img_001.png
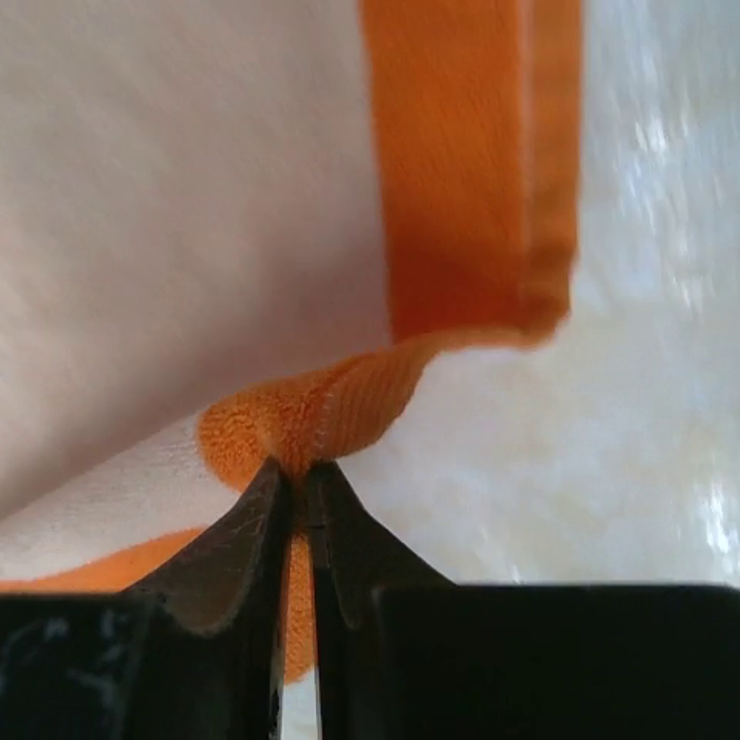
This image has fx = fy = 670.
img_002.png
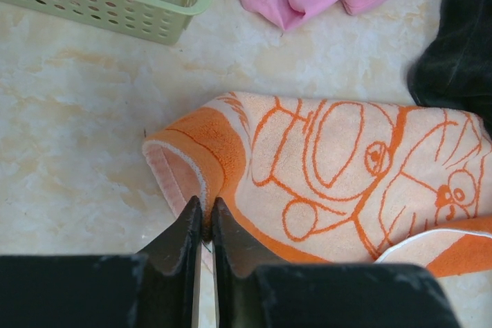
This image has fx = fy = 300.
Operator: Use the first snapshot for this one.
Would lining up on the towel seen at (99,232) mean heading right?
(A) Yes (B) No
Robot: (B)
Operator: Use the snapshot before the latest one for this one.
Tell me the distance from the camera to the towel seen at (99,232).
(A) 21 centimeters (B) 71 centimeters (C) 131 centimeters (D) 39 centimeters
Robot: (A)
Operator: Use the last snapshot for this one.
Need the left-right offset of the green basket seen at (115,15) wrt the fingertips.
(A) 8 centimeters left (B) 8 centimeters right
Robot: (A)
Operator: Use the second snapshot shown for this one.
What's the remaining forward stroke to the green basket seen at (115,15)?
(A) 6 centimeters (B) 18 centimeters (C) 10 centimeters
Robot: (B)
